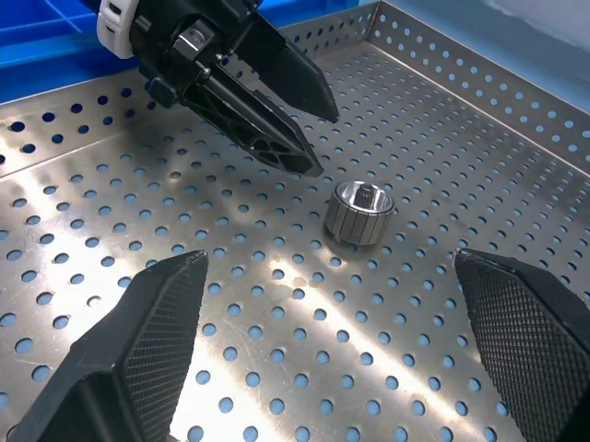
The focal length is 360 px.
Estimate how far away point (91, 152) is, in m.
0.240
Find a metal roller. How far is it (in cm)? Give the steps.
Position in the image: (361, 207)
Edge pixels: (349, 242), (369, 183)
Apparent size = sqrt((369 - 349)^2 + (242 - 183)^2) = 62 px
Real size ≈ 3.9 cm
Distance = focal length * real size / apparent size = 360 * 3.9 / 62 = 22.6 cm
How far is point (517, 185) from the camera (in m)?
0.306
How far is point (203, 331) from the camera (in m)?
0.180
